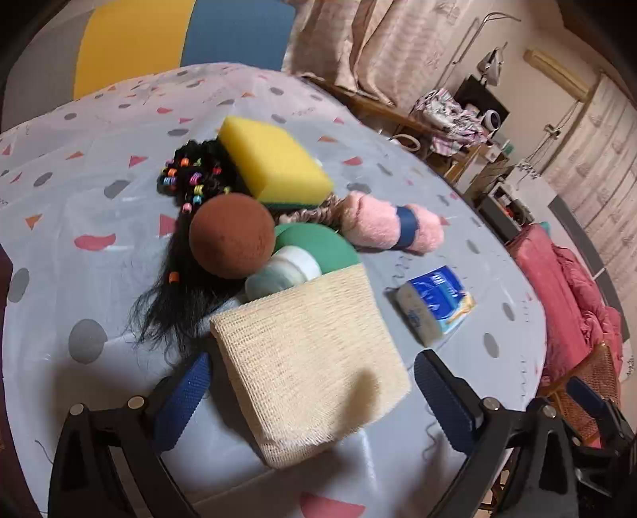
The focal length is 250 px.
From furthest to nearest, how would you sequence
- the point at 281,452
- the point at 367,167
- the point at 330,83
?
the point at 330,83
the point at 367,167
the point at 281,452

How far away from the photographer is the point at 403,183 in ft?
1.185

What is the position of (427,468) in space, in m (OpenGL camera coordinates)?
(0.078, -0.129, -0.115)

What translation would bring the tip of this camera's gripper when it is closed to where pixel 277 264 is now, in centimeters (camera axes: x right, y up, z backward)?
(-2.0, 4.3, -1.0)

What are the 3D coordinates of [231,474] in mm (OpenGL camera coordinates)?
(-41, -97, -88)

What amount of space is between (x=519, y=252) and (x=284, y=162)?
1.032 m

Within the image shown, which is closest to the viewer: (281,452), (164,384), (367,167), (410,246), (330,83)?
(164,384)

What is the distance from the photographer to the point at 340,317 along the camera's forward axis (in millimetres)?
131

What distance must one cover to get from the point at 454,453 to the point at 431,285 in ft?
0.460

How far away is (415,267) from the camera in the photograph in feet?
0.780

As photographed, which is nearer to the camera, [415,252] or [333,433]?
[333,433]

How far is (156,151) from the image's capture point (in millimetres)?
215

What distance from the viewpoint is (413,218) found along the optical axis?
0.755 feet

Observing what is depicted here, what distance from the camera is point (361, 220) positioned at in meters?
0.197

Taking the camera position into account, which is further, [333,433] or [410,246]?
[410,246]

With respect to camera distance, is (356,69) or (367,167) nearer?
(367,167)

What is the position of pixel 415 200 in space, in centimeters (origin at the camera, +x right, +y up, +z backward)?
(15.7, 11.9, -33.9)

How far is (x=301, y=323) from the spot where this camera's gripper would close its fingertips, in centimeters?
2.2

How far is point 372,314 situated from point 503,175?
118.52 inches

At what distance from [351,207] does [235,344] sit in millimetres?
153

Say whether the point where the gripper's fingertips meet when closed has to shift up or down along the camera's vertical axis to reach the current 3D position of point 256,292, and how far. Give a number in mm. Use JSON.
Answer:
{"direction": "up", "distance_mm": 27}

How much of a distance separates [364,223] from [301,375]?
0.139 meters

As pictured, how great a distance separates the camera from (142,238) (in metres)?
0.150

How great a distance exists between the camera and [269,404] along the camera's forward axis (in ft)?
0.281

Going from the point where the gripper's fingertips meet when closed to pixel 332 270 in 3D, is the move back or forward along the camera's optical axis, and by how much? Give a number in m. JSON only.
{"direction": "forward", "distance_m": 0.029}

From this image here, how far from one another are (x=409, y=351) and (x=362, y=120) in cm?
105.1

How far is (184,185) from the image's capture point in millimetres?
172
